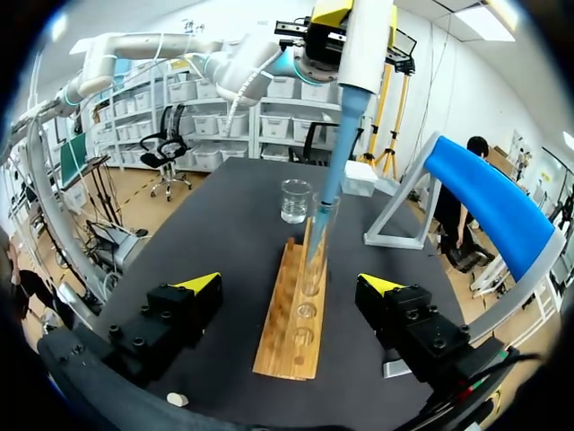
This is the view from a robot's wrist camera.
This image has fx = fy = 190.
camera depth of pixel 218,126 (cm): 173.5
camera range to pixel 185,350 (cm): 18.0
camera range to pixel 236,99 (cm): 26.7
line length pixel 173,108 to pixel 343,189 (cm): 197.0
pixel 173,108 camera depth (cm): 151.1
